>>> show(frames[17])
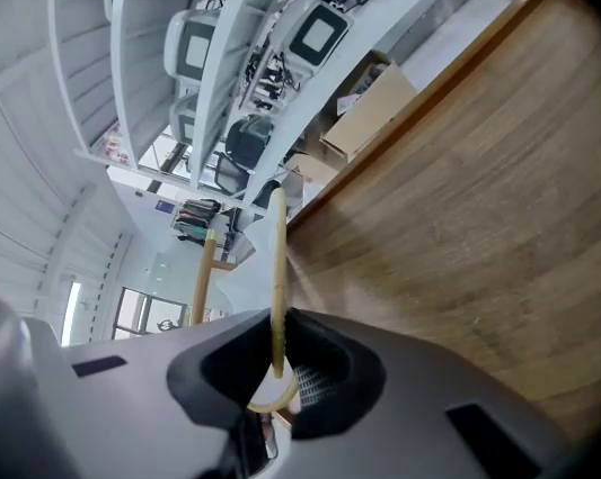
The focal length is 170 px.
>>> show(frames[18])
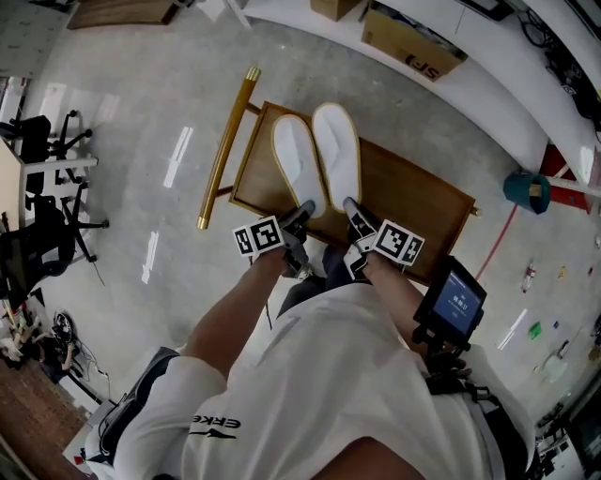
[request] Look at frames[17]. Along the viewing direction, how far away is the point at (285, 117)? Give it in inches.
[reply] about 29.9 in
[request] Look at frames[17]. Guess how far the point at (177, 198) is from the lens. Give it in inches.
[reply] about 146.1 in
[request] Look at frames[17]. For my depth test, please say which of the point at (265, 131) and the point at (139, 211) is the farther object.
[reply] the point at (139, 211)
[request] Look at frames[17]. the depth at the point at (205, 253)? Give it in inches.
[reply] about 14.2 in
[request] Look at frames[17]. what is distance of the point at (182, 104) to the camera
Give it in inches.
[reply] about 24.5 in
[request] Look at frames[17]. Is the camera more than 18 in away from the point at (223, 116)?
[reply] yes
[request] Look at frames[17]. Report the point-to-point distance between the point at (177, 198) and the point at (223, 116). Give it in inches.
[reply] about 151.4 in
